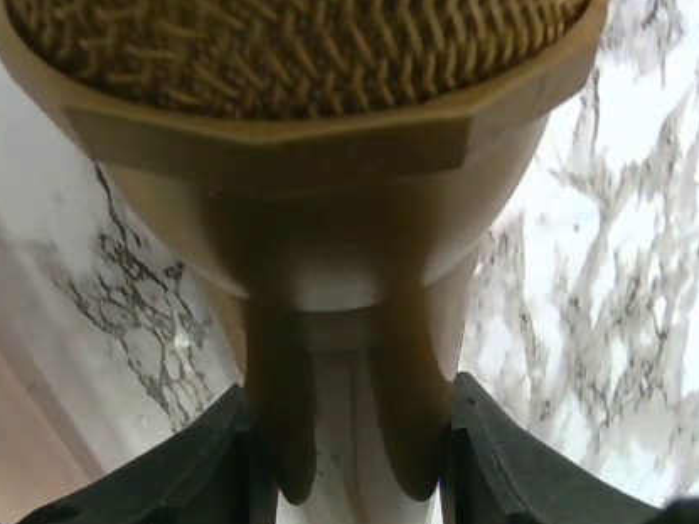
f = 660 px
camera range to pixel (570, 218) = 21.7 cm
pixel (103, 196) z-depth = 15.9 cm
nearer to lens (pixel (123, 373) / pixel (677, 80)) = pixel (123, 373)
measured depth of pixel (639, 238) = 23.3 cm
